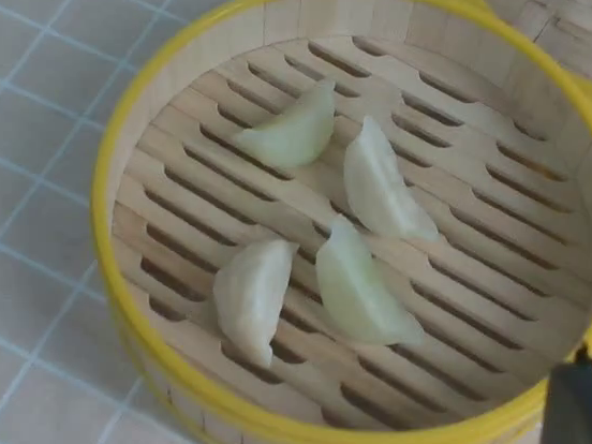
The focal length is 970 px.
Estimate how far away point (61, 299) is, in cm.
45.3
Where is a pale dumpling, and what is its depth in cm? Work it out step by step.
Location: (255, 275)
Endpoints: (237, 348), (261, 241)
Apparent size = √((261 − 237)² + (348 − 241)²) = 110 px
Actual size ≈ 4.7 cm
Depth = focal length × actual size ÷ apparent size = 970 × 4.7 ÷ 110 = 41.4 cm
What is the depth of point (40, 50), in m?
0.513
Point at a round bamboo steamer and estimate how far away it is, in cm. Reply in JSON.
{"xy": [365, 416], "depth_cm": 37.7}
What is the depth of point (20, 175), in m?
0.482
